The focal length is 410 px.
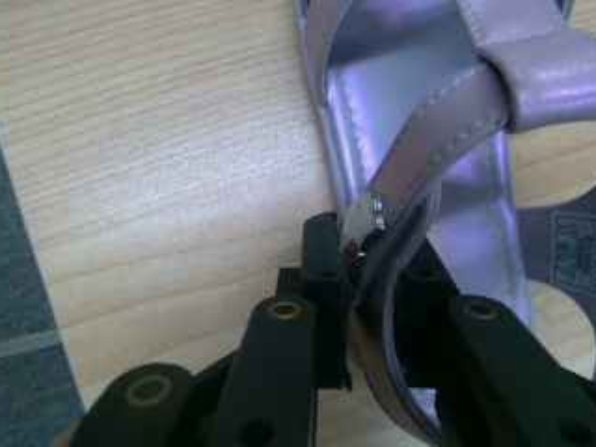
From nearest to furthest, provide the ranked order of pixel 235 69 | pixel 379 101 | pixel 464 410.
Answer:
pixel 464 410, pixel 379 101, pixel 235 69

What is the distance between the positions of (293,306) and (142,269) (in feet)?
0.240

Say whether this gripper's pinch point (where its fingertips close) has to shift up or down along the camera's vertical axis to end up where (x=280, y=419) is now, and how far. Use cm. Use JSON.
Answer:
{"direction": "down", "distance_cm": 1.7}

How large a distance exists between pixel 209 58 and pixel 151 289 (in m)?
0.076

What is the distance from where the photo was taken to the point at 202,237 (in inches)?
5.10

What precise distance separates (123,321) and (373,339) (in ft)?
0.284

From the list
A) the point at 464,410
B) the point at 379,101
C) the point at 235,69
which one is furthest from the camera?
the point at 235,69

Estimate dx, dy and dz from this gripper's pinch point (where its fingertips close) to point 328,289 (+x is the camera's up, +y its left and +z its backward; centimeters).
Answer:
(-0.5, 0.9, 3.7)

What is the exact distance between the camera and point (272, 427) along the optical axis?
0.050m

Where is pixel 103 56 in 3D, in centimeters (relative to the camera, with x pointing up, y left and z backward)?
(5.3, 6.1, -13.0)

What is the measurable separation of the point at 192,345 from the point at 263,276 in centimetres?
3.1

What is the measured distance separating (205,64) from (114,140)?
3.8 cm

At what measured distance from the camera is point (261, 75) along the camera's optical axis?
0.131 metres

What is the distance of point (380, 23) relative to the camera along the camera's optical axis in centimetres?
11.0

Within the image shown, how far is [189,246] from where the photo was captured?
12.9 cm

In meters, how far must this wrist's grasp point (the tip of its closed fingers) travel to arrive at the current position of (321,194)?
0.025

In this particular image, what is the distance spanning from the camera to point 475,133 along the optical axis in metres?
0.057

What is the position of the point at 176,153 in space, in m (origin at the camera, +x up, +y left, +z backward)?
(0.022, 0.038, -0.130)

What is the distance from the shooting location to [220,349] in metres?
0.129

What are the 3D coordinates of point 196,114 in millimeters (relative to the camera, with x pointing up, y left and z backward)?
(35, 32, -130)

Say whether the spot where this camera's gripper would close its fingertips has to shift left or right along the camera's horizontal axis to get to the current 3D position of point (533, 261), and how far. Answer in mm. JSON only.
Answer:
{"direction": "right", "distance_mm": 49}

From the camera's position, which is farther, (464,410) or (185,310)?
(185,310)

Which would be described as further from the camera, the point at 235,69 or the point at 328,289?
the point at 235,69

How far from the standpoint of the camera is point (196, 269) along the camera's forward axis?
0.424 feet

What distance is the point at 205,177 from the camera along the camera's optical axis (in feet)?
0.425

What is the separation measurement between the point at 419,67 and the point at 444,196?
0.120ft

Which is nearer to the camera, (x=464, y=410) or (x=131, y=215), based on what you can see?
(x=464, y=410)
